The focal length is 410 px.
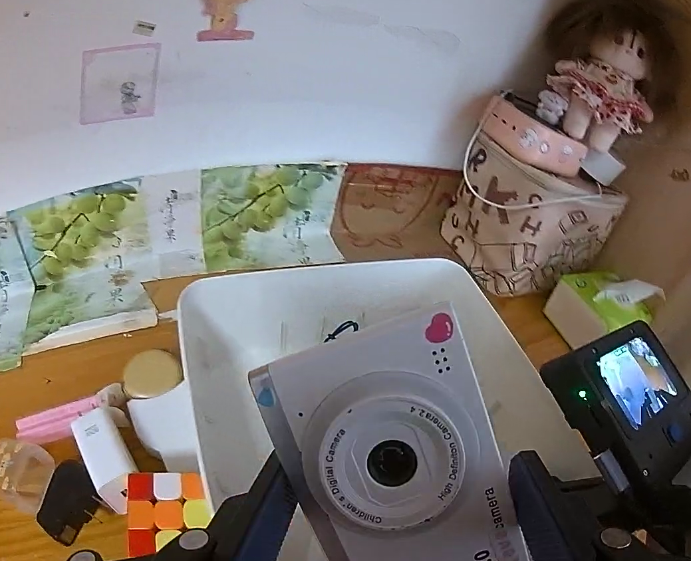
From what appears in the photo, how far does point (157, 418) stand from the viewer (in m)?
0.268

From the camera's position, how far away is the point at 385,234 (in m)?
0.532

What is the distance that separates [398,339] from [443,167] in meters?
0.446

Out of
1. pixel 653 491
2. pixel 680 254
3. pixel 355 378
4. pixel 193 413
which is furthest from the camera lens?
pixel 680 254

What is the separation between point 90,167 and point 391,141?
319 mm

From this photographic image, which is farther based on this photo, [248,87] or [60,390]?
[248,87]

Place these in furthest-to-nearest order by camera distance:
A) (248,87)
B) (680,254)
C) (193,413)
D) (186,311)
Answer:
(680,254) → (248,87) → (186,311) → (193,413)

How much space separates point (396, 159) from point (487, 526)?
1.422 feet

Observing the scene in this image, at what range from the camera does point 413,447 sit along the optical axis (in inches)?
3.66

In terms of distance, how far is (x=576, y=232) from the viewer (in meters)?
0.444

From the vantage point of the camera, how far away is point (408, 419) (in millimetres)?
94

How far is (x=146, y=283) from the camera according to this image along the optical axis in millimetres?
397

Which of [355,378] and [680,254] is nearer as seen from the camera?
[355,378]

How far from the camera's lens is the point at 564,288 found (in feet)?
1.434

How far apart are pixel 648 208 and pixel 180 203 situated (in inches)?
22.04

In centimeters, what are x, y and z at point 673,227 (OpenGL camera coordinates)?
(41.0, 8.9, -39.8)

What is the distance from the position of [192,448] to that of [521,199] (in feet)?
1.294

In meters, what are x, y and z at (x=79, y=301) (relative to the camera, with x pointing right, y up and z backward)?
(-0.280, -0.008, -0.364)

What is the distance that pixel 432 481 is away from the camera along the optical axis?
0.298 ft

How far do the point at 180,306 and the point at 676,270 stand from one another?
0.554m

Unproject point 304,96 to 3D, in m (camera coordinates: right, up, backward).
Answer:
(-0.044, 0.183, -0.377)

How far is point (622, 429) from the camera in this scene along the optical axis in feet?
0.481

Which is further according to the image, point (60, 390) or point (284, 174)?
point (284, 174)
